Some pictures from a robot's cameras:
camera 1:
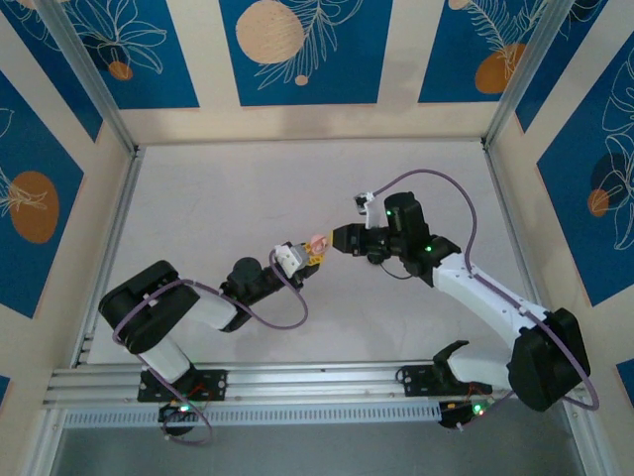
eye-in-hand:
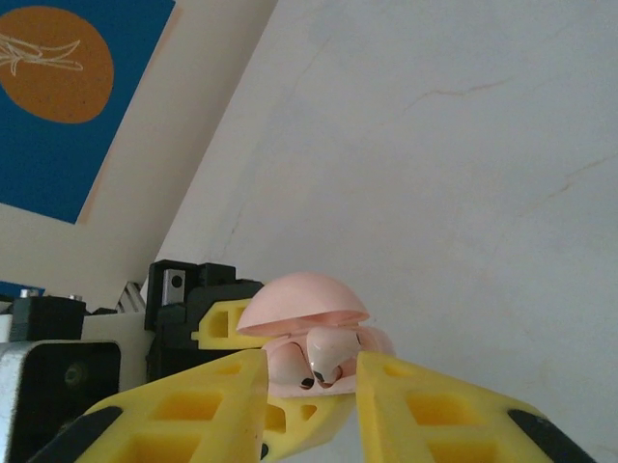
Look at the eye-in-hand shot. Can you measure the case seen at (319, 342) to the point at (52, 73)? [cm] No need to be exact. Around 64 cm.
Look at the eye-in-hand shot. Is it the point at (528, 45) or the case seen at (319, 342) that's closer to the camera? The case seen at (319, 342) is closer.
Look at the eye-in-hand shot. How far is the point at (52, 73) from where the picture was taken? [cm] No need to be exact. Estimated at 56 cm.
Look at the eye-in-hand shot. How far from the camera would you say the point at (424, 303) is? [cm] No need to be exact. I'd estimate 29 cm.
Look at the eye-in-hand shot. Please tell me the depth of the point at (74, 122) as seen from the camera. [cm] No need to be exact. Estimated at 59 cm.
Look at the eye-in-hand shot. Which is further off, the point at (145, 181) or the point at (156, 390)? The point at (145, 181), I'd say.
